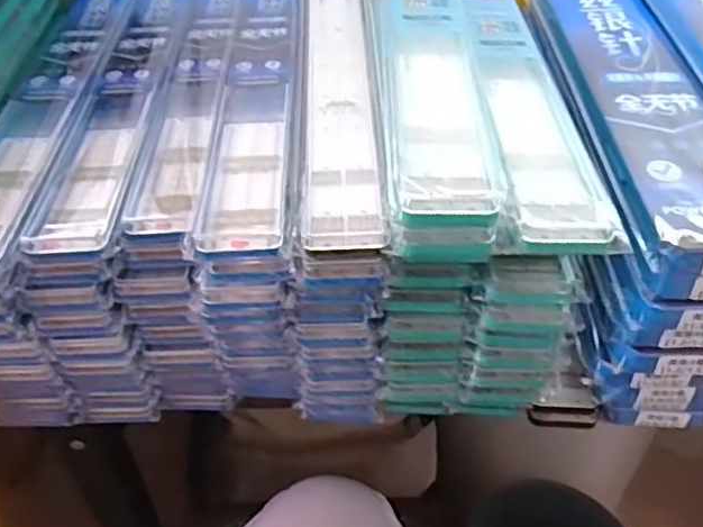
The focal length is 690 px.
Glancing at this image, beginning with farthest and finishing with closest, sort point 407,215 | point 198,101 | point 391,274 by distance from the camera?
1. point 198,101
2. point 391,274
3. point 407,215

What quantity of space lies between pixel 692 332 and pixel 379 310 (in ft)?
0.672

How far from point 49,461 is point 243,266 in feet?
2.019

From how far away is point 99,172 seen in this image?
505 millimetres

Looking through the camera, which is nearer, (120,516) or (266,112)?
(266,112)

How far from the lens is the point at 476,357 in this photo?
49.6cm

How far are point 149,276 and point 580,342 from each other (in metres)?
0.307

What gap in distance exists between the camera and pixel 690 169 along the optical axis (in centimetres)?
45.7

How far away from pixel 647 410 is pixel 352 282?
265mm

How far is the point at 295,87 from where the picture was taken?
561 mm

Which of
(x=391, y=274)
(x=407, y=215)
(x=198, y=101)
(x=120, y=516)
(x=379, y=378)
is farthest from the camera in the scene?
(x=120, y=516)

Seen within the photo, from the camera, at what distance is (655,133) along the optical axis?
0.488 meters

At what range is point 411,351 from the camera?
0.498 m

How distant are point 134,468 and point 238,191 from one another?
615mm

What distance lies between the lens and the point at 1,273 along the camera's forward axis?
0.458 metres

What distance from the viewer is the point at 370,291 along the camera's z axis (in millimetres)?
457

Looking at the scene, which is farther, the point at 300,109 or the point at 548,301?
the point at 300,109

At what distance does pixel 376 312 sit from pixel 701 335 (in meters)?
0.214

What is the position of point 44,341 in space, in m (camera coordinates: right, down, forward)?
(-0.220, 0.055, 0.503)

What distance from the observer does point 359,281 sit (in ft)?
1.477

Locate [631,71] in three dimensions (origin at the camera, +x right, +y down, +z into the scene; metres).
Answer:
(0.225, -0.155, 0.548)

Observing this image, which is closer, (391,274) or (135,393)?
(391,274)

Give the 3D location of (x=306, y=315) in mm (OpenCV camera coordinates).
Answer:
(-31, 34, 469)
